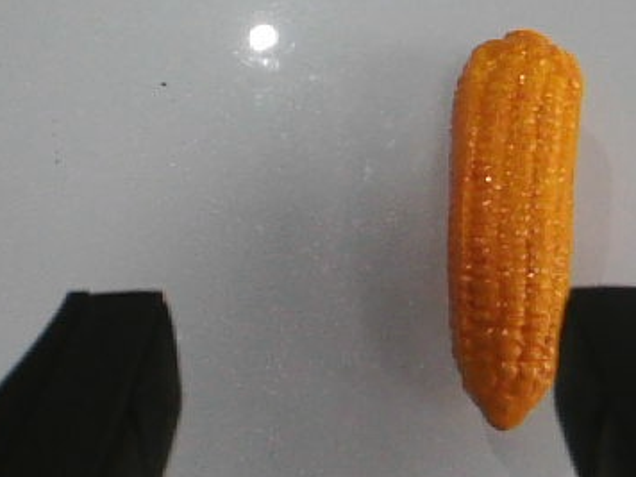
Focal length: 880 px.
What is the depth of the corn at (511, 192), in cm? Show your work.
Actual size ≈ 13.7 cm
Opposite edges: (498, 427), (521, 31)
Size in pixels = sqrt((521 - 498)^2 + (427 - 31)^2) = 397 px
Depth = focal length * actual size / size in pixels = 880 * 13.7 / 397 = 30.4 cm
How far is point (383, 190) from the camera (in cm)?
34.7
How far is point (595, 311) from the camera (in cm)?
10.5
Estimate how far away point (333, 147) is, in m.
0.36
